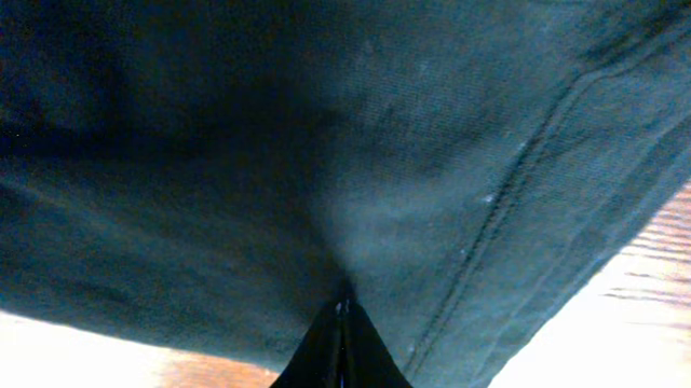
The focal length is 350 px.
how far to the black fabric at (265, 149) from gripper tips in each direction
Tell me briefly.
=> About 1.9 centimetres left, 4.4 centimetres up and 1.3 centimetres forward.
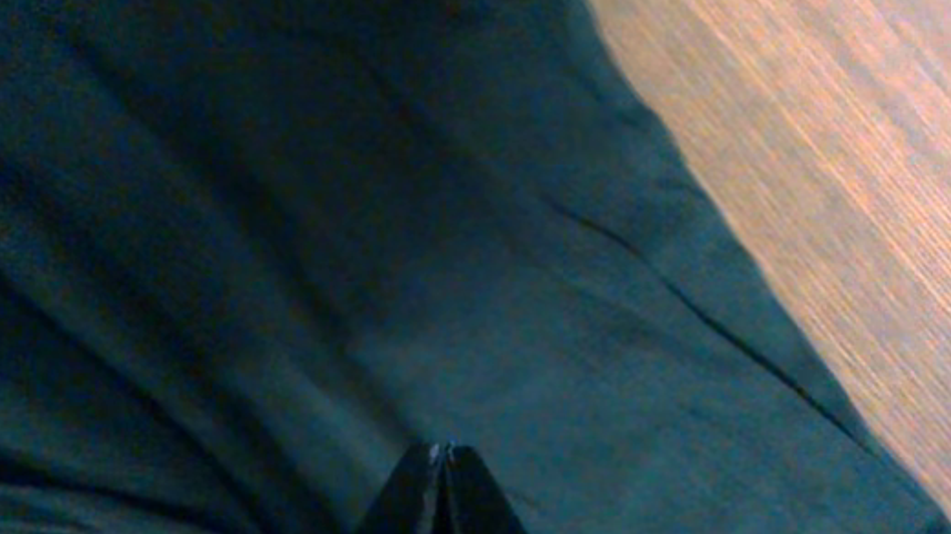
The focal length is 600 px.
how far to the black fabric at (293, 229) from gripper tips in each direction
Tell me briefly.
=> About 3.5 centimetres left, 2.0 centimetres up and 5.7 centimetres forward.
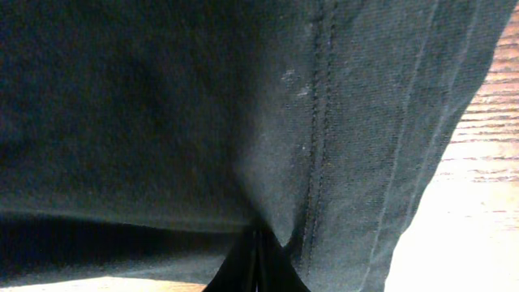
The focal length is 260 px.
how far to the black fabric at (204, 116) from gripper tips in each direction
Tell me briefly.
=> About 1.5 centimetres left, 4.7 centimetres up and 0.2 centimetres forward.
